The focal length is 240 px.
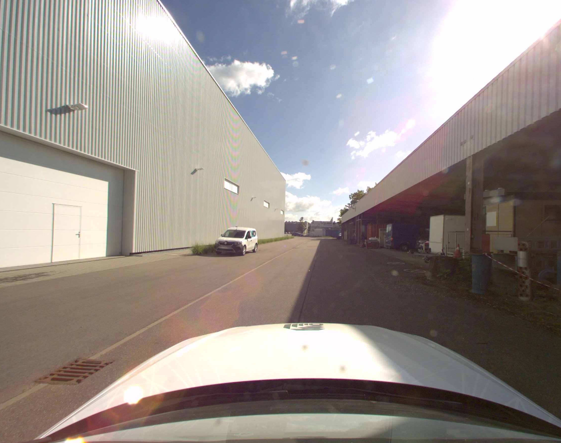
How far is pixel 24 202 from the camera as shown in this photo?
30.6 ft

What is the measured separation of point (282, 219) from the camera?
58.3m

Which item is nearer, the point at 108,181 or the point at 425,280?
the point at 425,280

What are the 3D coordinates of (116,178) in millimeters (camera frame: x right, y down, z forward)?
(-8193, -2123, 13082)

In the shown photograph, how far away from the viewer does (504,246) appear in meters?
6.03

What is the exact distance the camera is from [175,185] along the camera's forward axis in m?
16.8

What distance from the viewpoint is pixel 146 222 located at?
46.6ft

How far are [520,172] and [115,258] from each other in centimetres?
2182

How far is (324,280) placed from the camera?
7625mm

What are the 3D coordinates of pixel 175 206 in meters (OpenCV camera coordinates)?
(-6.86, -0.94, 16.78)

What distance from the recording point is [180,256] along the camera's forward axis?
1385cm

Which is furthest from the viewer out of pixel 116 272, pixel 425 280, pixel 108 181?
pixel 108 181

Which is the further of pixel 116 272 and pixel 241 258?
pixel 241 258

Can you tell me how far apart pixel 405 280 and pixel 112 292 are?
318 inches

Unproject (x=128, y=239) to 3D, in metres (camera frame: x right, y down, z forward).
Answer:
(-7.80, 0.93, 13.30)

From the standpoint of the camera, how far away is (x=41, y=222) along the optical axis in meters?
9.83

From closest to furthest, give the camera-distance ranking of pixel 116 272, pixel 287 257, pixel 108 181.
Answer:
pixel 116 272
pixel 108 181
pixel 287 257

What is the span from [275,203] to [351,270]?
135 ft

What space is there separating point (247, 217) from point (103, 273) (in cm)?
2346

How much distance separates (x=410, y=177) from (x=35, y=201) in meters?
16.0

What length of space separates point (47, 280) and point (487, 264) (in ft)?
41.1

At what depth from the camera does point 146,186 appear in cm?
1420

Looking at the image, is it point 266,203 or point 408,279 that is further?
point 266,203
